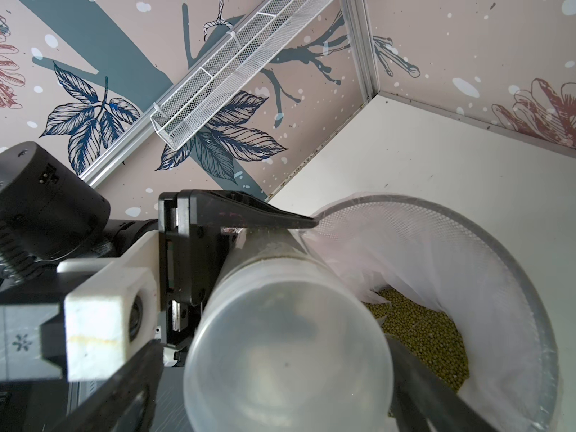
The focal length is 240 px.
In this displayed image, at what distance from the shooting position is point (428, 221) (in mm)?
270

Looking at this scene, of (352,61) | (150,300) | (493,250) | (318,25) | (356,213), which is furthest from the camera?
(352,61)

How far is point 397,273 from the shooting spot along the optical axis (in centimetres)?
37.4

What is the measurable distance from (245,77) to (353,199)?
357mm

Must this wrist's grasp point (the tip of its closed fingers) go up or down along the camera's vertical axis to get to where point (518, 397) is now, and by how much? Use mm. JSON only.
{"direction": "down", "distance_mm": 72}

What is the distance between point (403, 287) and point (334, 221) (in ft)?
0.610

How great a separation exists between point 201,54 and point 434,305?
63.6 centimetres

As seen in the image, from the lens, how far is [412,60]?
63.0cm

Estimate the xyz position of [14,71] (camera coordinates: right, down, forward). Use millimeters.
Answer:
(-464, -228, 373)

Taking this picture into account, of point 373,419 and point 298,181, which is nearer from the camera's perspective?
point 373,419

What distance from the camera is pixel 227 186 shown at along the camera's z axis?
71.8 centimetres

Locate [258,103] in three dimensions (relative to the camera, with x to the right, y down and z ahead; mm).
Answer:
(-81, -279, 637)

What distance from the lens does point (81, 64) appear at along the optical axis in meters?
0.414

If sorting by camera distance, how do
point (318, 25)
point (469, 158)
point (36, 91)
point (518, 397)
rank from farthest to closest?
1. point (318, 25)
2. point (469, 158)
3. point (36, 91)
4. point (518, 397)

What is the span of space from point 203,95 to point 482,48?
1.828 ft

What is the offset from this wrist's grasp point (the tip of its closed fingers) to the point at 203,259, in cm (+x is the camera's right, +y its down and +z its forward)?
(-5.1, -2.2, 6.6)

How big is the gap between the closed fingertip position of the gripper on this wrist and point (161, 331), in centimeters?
10.6

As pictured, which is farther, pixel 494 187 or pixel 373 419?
pixel 494 187

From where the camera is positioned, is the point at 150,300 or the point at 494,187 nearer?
the point at 150,300

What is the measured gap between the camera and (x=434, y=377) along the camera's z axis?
0.075 metres

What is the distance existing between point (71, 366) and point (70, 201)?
0.382 feet

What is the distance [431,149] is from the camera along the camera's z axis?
59.2 centimetres

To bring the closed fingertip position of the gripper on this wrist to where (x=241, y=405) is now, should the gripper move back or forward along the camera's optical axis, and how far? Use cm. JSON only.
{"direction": "back", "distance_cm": 2.4}

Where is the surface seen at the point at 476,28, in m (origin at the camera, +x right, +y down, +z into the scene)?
(0.354, -0.332, 0.482)

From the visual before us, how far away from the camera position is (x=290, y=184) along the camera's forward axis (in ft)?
2.415

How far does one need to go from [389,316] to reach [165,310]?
0.405 metres

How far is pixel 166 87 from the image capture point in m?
0.504
